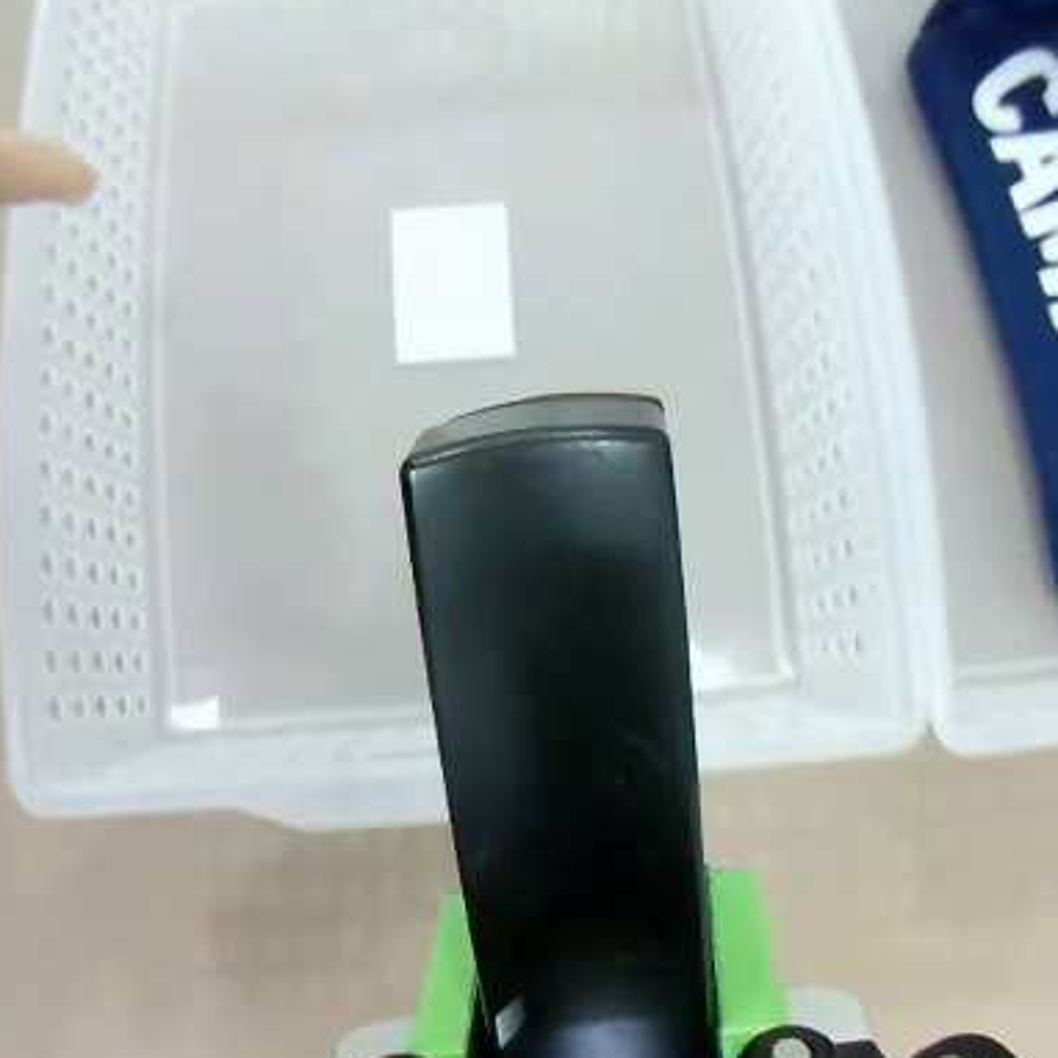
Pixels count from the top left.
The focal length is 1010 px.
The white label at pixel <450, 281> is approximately 3.6 centimetres in width.
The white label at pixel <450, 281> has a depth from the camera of 29.1 centimetres.
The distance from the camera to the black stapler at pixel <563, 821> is 10.5 centimetres.
